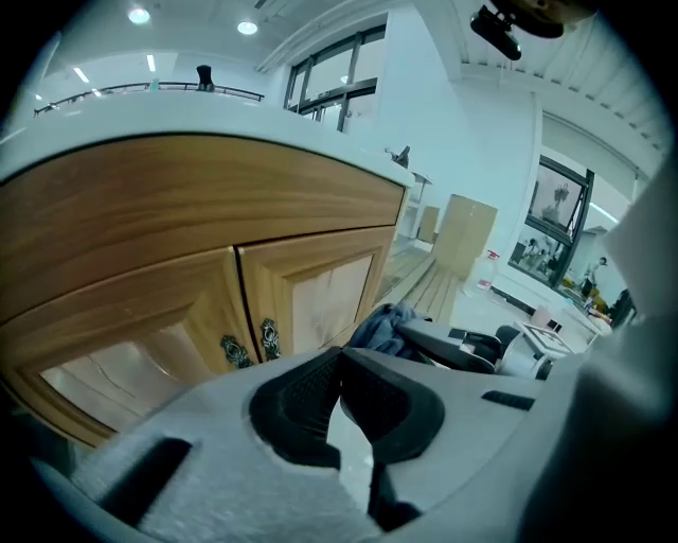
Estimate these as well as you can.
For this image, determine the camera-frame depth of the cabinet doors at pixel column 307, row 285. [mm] The distance between the lens and the cabinet doors at pixel column 307, row 285 is 190 mm.
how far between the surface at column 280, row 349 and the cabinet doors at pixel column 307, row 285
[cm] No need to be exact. The distance separating the surface at column 280, row 349 and the cabinet doors at pixel column 307, row 285 is roughly 9 cm.
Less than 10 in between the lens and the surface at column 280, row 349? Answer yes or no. yes
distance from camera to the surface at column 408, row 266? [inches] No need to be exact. The surface at column 408, row 266 is at a depth of 54 in.
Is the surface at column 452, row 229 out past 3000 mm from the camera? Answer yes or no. no
